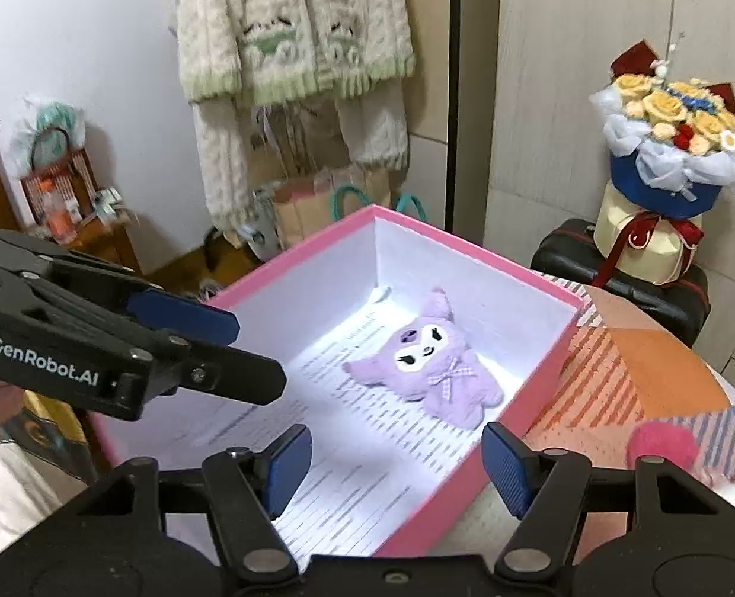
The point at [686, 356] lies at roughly thirty-eight centimetres from the camera.
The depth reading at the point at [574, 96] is seventy-six centimetres.
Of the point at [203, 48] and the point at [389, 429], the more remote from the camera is the point at [203, 48].
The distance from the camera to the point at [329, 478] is thirty-one centimetres.
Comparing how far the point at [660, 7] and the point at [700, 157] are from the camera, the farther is the point at [660, 7].
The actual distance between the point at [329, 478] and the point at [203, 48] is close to eighty-two centimetres.
